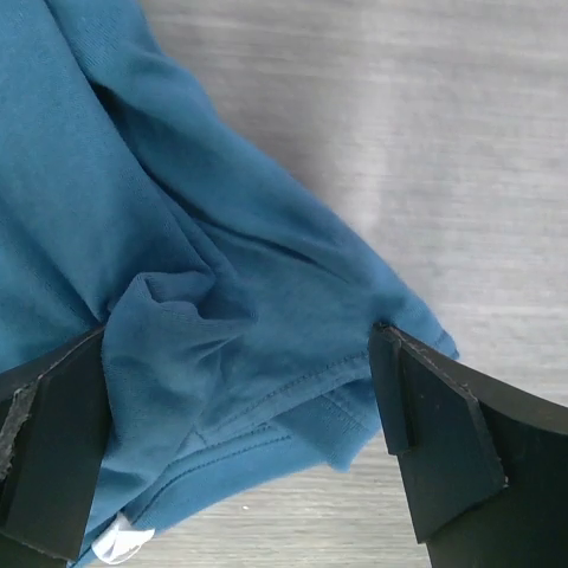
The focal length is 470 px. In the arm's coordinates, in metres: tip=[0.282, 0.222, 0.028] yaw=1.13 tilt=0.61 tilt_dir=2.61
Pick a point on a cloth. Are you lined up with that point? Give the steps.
Cloth: pixel (68, 188)
Where the gripper would land if it went straight down: (248, 339)
Error right in the image ≈ -0.049 m
Error up in the image ≈ 0.049 m
Image right, in the arm's axes = (cos(yaw), sin(yaw)) = (cos(1.13), sin(1.13)) = (0.427, 0.904)
Image up, in the arm's axes = (-sin(yaw), cos(yaw)) = (-0.904, 0.427)
Move = error right × image right + error up × image up = -0.049 × (0.427, 0.904) + 0.049 × (-0.904, 0.427) = (-0.065, -0.023) m
Target = tip + move = (0.282, 0.222) + (-0.065, -0.023) = (0.217, 0.199) m
Distance to move = √((-0.065)² + (-0.023)²) = 0.069 m
Lined up (within 0.02 m)? 0.069 ≥ 0.02, so no
